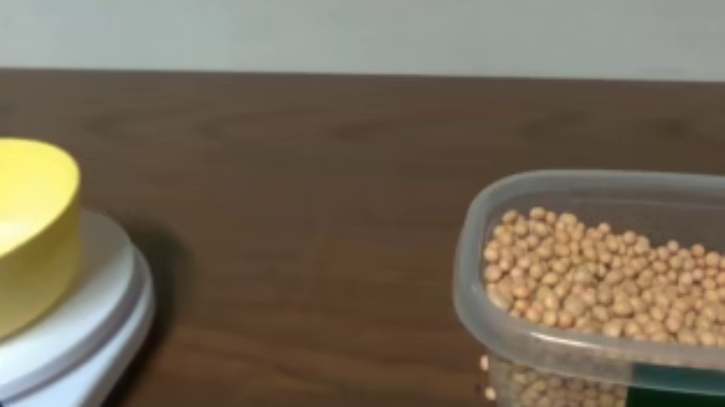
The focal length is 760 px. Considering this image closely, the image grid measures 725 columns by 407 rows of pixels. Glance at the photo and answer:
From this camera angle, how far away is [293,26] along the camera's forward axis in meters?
0.62

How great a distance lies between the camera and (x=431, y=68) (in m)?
0.62

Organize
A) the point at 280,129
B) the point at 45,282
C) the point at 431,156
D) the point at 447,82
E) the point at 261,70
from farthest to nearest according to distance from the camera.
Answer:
the point at 261,70, the point at 447,82, the point at 280,129, the point at 431,156, the point at 45,282

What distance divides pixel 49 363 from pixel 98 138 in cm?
29.2

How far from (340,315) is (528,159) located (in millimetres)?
183

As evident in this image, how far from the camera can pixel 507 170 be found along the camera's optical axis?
1.571 feet

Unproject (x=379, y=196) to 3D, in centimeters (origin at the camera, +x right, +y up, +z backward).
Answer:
(1.1, 0.5, -46.5)

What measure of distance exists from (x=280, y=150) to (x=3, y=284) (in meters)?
0.25

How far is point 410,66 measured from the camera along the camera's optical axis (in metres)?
0.62

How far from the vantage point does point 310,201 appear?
18.39 inches

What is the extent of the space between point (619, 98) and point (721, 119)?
0.236 ft

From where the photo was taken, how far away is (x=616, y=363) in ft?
0.80

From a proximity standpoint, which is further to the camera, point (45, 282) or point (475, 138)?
point (475, 138)

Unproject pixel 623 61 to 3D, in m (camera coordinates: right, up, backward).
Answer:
(0.206, 0.112, -0.587)

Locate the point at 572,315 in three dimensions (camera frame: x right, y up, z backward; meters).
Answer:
(0.075, -0.040, -0.269)

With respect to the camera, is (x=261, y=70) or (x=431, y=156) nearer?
(x=431, y=156)

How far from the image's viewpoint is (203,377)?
0.35 meters

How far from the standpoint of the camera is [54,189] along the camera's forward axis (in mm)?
355

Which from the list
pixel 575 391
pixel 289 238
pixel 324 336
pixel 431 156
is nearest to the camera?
pixel 575 391

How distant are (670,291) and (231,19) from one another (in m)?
0.45

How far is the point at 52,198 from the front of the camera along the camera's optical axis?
0.35 m

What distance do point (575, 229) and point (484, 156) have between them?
18.4 centimetres

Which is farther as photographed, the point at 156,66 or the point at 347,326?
the point at 156,66
